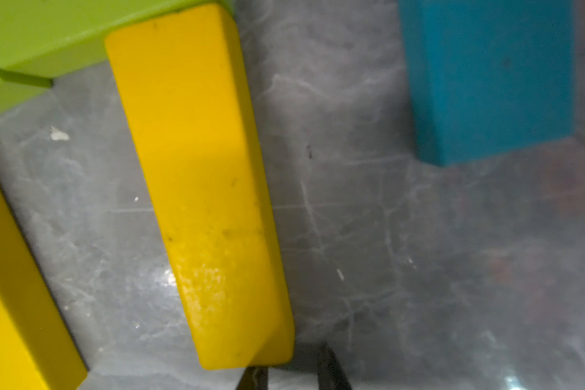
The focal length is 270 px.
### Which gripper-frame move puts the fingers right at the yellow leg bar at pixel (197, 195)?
2.3 centimetres to the left, 6.0 centimetres up and 0.2 centimetres forward.

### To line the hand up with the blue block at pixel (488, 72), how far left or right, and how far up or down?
4.3 centimetres to the right and 8.8 centimetres up.

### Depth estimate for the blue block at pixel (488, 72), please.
About 5.6 centimetres.

